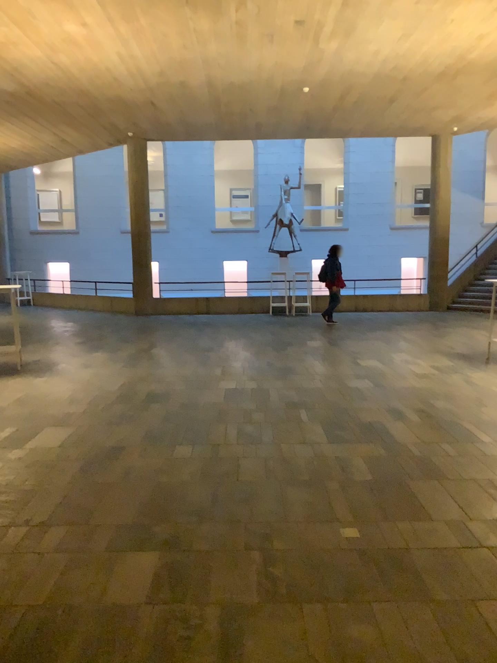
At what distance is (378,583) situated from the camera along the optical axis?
8.51ft

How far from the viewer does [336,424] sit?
4.98m

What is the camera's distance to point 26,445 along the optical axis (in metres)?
4.54

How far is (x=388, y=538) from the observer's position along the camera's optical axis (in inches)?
118

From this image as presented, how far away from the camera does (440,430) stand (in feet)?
15.8

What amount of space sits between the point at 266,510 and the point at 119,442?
1.71m

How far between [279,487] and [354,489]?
494 millimetres

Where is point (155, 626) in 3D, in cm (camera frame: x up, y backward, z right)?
(-127, -230, -39)

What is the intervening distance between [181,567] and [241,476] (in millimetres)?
1174

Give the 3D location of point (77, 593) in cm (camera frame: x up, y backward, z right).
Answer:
(-124, -253, -78)

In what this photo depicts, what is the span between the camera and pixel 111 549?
2.90 meters

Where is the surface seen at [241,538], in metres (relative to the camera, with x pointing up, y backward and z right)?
(-1.17, -3.00, -0.04)

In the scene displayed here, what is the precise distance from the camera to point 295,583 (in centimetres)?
259

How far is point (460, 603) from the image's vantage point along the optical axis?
2.43m

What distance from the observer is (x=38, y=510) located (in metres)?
3.39
